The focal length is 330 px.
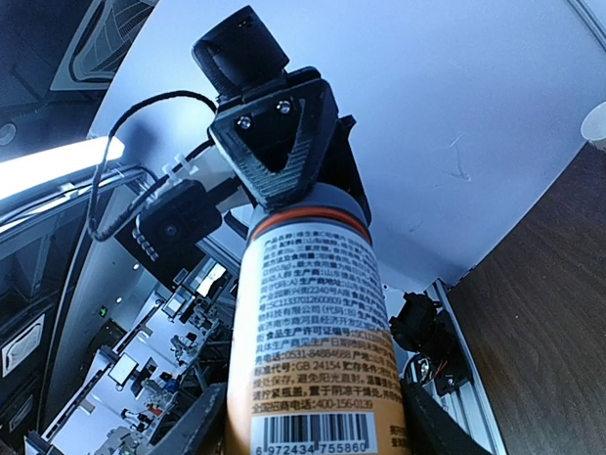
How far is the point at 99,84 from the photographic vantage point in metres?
2.09

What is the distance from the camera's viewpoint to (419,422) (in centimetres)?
6.8

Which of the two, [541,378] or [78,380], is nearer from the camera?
[541,378]

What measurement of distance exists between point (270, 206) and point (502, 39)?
2.313 feet

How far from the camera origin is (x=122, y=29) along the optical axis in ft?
5.94

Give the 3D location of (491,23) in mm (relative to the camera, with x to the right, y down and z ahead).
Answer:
(388, -421, 520)

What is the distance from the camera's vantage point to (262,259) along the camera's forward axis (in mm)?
105

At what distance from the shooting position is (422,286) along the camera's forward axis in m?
0.75

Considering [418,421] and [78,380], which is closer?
[418,421]

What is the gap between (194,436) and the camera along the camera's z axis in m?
0.06

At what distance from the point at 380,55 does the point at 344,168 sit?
1.685 feet

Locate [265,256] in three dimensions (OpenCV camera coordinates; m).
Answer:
(-0.012, 0.009, 0.105)

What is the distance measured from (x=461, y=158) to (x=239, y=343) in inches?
26.42

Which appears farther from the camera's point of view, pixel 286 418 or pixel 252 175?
pixel 252 175

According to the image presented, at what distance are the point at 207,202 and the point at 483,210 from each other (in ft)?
2.15

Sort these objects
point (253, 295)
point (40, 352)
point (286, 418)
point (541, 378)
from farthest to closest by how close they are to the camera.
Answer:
point (40, 352) → point (541, 378) → point (253, 295) → point (286, 418)

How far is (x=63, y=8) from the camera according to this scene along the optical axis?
4.737 feet

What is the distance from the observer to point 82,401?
100.21 inches

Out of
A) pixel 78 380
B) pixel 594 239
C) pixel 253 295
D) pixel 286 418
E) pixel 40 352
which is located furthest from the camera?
pixel 78 380

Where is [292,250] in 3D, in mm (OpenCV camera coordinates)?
(-3, 7, 101)

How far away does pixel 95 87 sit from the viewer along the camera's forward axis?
206.3 centimetres

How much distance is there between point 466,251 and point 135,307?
4820mm

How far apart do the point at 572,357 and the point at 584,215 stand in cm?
26.4
